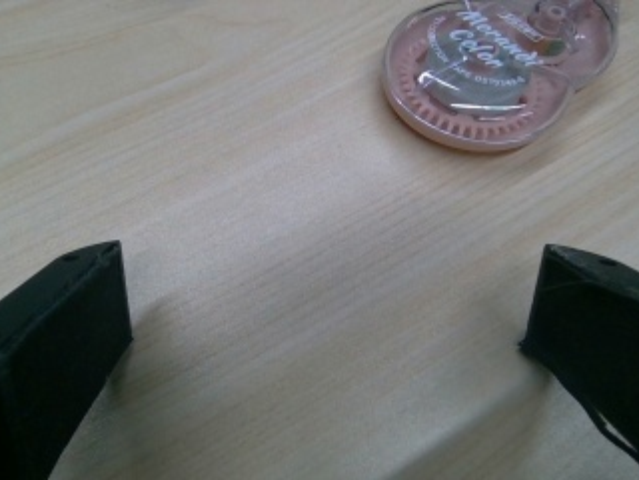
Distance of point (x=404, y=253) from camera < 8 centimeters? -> No.
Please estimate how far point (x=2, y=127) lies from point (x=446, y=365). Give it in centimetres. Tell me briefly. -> Somewhere around 13.7 centimeters.
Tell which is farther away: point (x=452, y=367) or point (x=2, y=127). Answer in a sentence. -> Point (x=2, y=127) is the more distant one.
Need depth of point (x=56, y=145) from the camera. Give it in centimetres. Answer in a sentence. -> It's 11.7 centimeters away.
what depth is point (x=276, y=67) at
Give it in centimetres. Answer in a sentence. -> Point (x=276, y=67) sits about 13.5 centimeters away.
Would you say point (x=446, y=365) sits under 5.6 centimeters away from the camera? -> No.
